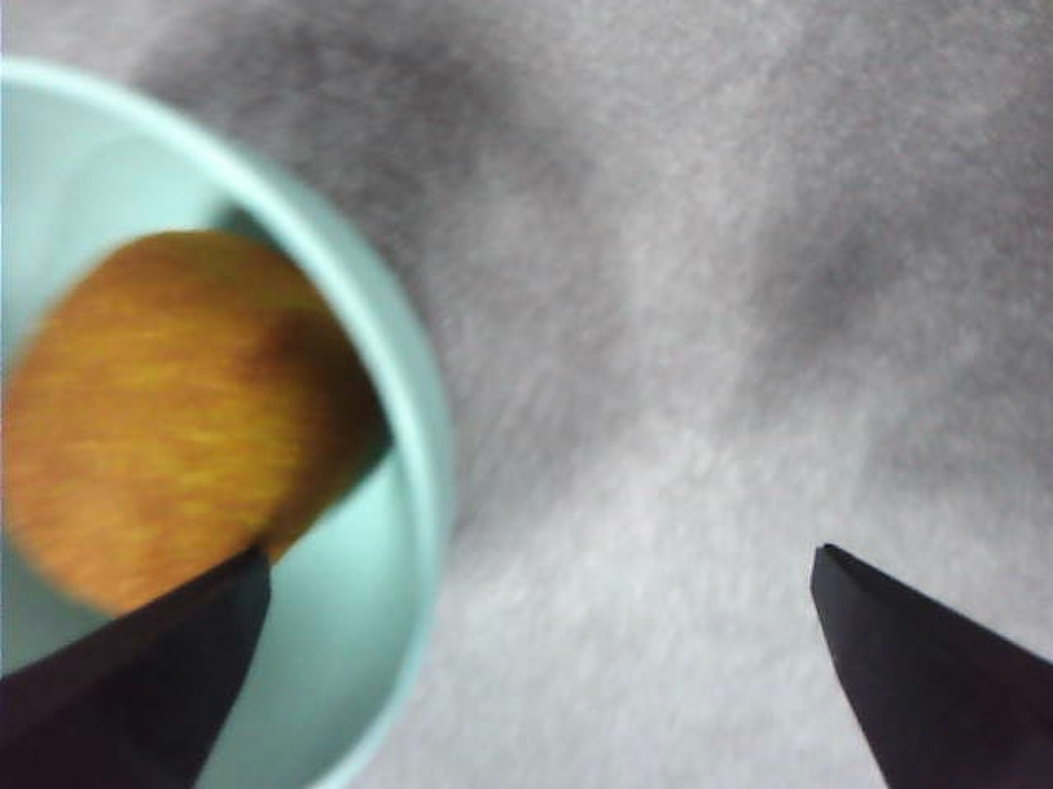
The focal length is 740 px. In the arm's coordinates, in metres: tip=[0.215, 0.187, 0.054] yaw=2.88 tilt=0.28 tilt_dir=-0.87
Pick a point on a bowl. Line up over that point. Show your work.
Bowl: at (422, 479)
Going straight down, the gripper lands at: (576, 507)
Offset right in the image ≈ -0.011 m
Offset up in the image ≈ 0.024 m
Image right, in the arm's axes = (cos(yaw), sin(yaw)) = (cos(2.88), sin(2.88)) = (-0.966, 0.259)
Image up, in the arm's axes = (-sin(yaw), cos(yaw)) = (-0.259, -0.966)
Move = offset right × image right + offset up × image up = -0.011 × (-0.966, 0.259) + 0.024 × (-0.259, -0.966) = (0.004, -0.026) m
Goal = tip + move = (0.215, 0.187) + (0.004, -0.026) = (0.219, 0.161) m
Distance to move = √(0.004² + (-0.026)²) = 0.026 m
Lined up to begin with (within 0.02 m)? 0.026 ≥ 0.02, so no
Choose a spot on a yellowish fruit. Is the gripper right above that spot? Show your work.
Yellowish fruit: at (173, 411)
Going straight down, the gripper lands at: (576, 507)
Offset right in the image ≈ -0.051 m
Offset up in the image ≈ 0.029 m
Image right, in the arm's axes = (cos(yaw), sin(yaw)) = (cos(2.88), sin(2.88)) = (-0.966, 0.259)
Image up, in the arm's axes = (-sin(yaw), cos(yaw)) = (-0.259, -0.966)
Move = offset right × image right + offset up × image up = -0.051 × (-0.966, 0.259) + 0.029 × (-0.259, -0.966) = (0.042, -0.041) m
Goal = tip + move = (0.215, 0.187) + (0.042, -0.041) = (0.257, 0.146) m
Distance to move = √(0.042² + (-0.041)²) = 0.059 m
Lined up (within 0.02 m)? 0.059 ≥ 0.02, so no
